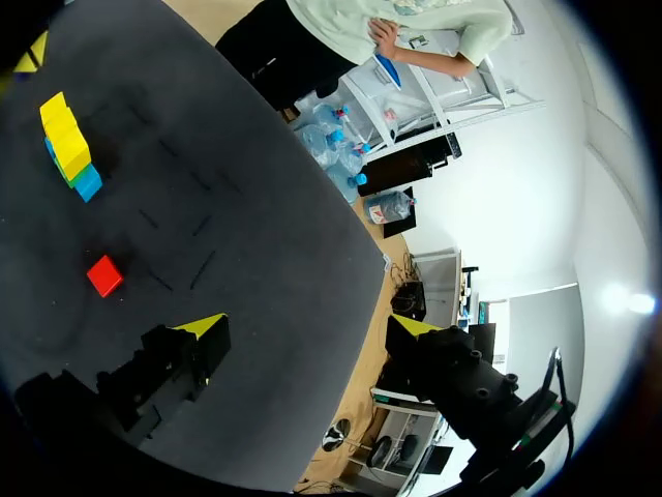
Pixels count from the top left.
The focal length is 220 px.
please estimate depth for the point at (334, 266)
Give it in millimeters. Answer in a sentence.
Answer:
The camera's distance to the point at (334, 266) comes out to 414 millimeters.
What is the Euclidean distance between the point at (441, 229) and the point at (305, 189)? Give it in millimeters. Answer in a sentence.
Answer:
The vector from the point at (441, 229) to the point at (305, 189) has a length of 2140 millimeters.
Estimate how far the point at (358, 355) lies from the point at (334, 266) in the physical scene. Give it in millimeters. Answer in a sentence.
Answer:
The direct distance between the point at (334, 266) and the point at (358, 355) works out to 211 millimeters.
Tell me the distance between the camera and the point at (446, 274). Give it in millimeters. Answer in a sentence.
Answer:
The picture puts the point at (446, 274) at a depth of 2392 millimeters.
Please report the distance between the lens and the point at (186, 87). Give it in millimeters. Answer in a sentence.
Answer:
The camera is separated from the point at (186, 87) by 234 millimeters.
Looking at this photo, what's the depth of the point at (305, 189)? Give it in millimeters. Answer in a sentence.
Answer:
The estimated depth of the point at (305, 189) from the camera is 390 millimeters.
